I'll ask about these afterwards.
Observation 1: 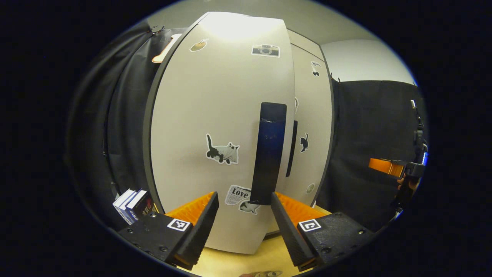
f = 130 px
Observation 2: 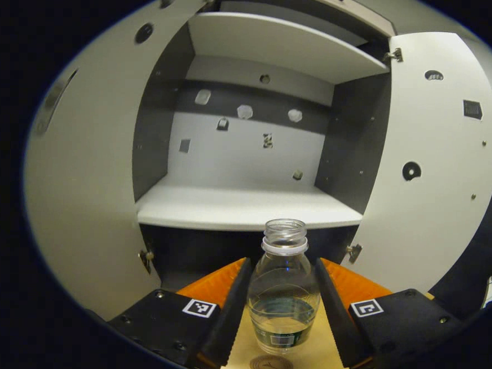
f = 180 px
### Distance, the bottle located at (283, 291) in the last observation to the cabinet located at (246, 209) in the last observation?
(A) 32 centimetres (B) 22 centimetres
(B) 22 centimetres

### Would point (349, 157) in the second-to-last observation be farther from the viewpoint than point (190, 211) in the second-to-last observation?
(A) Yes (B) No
(A) Yes

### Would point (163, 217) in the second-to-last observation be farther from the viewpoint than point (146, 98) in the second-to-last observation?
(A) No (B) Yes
(A) No

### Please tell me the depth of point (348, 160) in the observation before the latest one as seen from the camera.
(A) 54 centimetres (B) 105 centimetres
(A) 54 centimetres

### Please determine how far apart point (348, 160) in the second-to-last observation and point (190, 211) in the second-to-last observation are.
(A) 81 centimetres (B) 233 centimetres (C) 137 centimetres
(A) 81 centimetres

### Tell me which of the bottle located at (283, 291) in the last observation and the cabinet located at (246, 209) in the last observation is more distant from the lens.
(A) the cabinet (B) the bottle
(A) the cabinet

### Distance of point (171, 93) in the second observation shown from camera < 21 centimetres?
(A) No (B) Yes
(A) No

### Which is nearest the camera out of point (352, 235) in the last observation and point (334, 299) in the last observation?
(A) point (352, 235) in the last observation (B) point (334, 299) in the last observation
(B) point (334, 299) in the last observation

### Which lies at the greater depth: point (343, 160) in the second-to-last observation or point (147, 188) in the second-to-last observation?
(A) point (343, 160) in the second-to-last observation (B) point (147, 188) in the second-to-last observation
(A) point (343, 160) in the second-to-last observation

